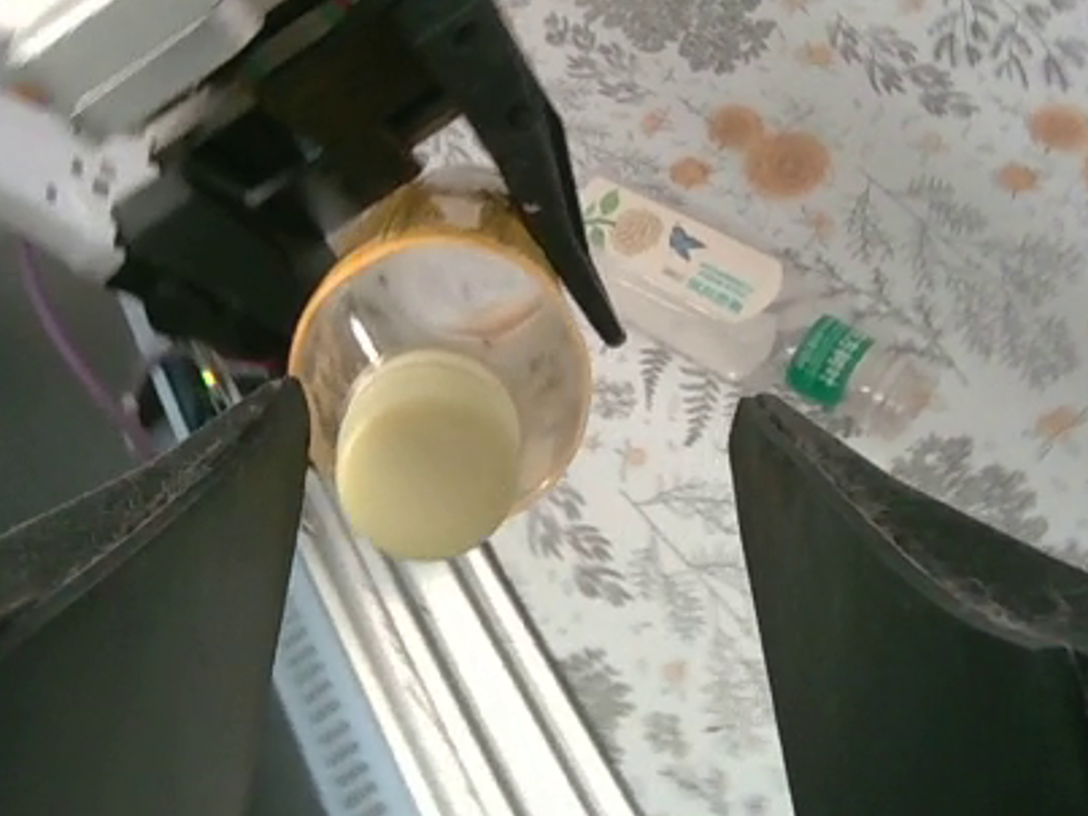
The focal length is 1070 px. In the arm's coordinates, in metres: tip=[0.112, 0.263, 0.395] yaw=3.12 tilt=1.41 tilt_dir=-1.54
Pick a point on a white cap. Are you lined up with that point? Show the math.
White cap: at (436, 452)
Going straight down, the gripper lands at: (806, 737)
Error right in the image ≈ -0.019 m
Error up in the image ≈ 0.002 m
Image right, in the arm's axes = (cos(yaw), sin(yaw)) = (cos(3.12), sin(3.12)) = (-1.000, 0.022)
Image up, in the arm's axes = (-sin(yaw), cos(yaw)) = (-0.022, -1.000)
Move = error right * image right + error up * image up = -0.019 * (-1.000, 0.022) + 0.002 * (-0.022, -1.000) = (0.019, -0.002) m
Goal = tip + move = (0.112, 0.263) + (0.019, -0.002) = (0.131, 0.261) m
Length of the move = sqrt(0.019^2 + (-0.002)^2) = 0.019 m
Lined up (within 0.02 m)? 0.019 < 0.02, so yes
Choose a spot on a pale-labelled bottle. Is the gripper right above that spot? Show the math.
Pale-labelled bottle: at (700, 271)
Going straight down, the gripper lands at: (806, 737)
Error right in the image ≈ -0.018 m
Error up in the image ≈ 0.204 m
Image right, in the arm's axes = (cos(yaw), sin(yaw)) = (cos(3.12), sin(3.12)) = (-1.000, 0.022)
Image up, in the arm's axes = (-sin(yaw), cos(yaw)) = (-0.022, -1.000)
Move = error right * image right + error up * image up = -0.018 * (-1.000, 0.022) + 0.204 * (-0.022, -1.000) = (0.014, -0.204) m
Goal = tip + move = (0.112, 0.263) + (0.014, -0.204) = (0.126, 0.059) m
Length of the move = sqrt(0.014^2 + (-0.204)^2) = 0.204 m
Lined up (within 0.02 m)? 0.204 >= 0.02, so no
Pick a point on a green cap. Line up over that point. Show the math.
Green cap: at (827, 352)
Going straight down, the gripper lands at: (806, 737)
Error right in the image ≈ 0.035 m
Error up in the image ≈ 0.160 m
Image right, in the arm's axes = (cos(yaw), sin(yaw)) = (cos(3.12), sin(3.12)) = (-1.000, 0.022)
Image up, in the arm's axes = (-sin(yaw), cos(yaw)) = (-0.022, -1.000)
Move = error right * image right + error up * image up = 0.035 * (-1.000, 0.022) + 0.160 * (-0.022, -1.000) = (-0.039, -0.159) m
Goal = tip + move = (0.112, 0.263) + (-0.039, -0.159) = (0.073, 0.104) m
Length of the move = sqrt((-0.039)^2 + (-0.159)^2) = 0.164 m
Lined up to begin with (within 0.02 m)? 0.164 >= 0.02, so no
